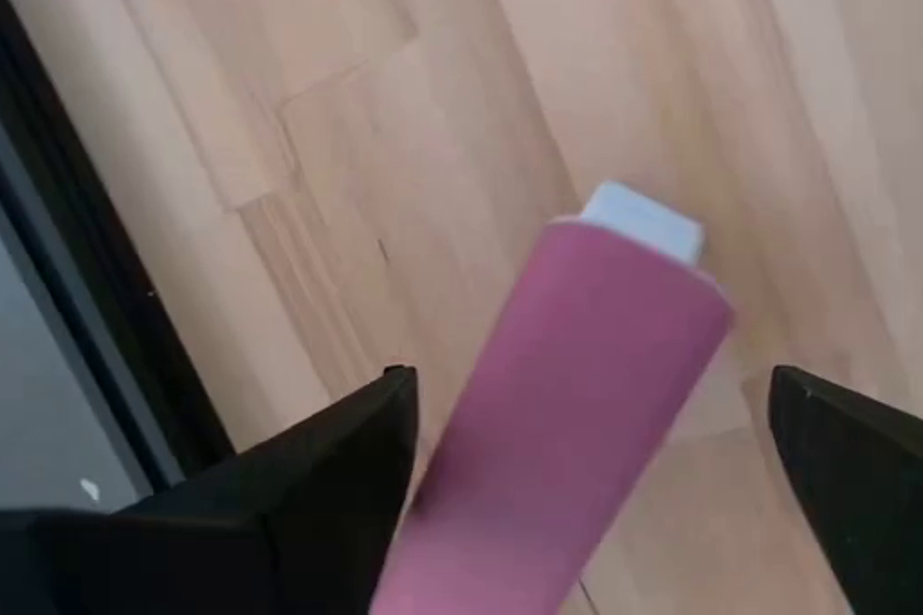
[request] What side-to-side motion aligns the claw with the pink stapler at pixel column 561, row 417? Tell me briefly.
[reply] Looks like 0.3 in left.
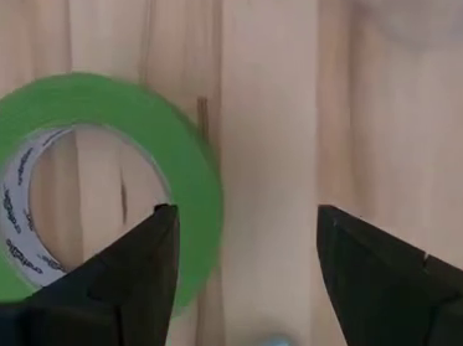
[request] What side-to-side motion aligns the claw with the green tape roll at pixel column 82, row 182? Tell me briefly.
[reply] Looks like 2.9 in left.
